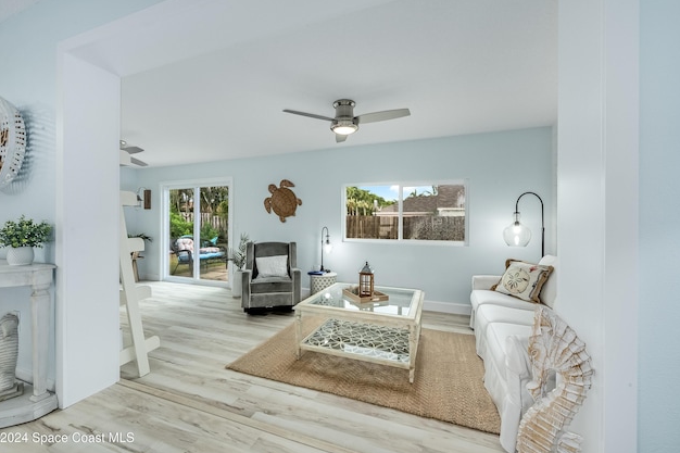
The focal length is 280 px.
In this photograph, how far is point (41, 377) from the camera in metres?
1.57

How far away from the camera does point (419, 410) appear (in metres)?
1.80

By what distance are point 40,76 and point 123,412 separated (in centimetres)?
213

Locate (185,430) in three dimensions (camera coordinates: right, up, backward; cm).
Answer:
(-85, -111, -150)

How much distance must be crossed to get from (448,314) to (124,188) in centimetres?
673

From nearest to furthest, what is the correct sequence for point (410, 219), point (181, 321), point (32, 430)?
point (32, 430)
point (181, 321)
point (410, 219)

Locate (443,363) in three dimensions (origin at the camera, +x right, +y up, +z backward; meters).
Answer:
(0.91, -1.21, -2.45)

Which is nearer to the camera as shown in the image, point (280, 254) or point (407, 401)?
point (407, 401)

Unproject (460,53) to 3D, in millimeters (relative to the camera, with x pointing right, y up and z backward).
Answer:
(851, 1226, -1977)

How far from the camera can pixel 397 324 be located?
85.8 inches

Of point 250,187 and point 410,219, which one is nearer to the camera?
point 410,219

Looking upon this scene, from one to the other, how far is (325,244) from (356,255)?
1.83 ft

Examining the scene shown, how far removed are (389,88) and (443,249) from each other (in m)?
2.35

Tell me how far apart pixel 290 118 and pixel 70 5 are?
1.88 meters

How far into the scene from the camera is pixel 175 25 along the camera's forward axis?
1374 mm

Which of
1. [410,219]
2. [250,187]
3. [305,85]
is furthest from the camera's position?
[250,187]

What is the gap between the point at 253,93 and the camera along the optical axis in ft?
8.51

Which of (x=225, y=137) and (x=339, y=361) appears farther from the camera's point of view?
(x=225, y=137)

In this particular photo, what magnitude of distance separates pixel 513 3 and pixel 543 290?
241 cm

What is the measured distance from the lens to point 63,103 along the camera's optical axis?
160 centimetres

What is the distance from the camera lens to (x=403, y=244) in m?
4.14

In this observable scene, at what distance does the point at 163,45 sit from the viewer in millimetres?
1523

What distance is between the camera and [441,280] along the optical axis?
3923 millimetres
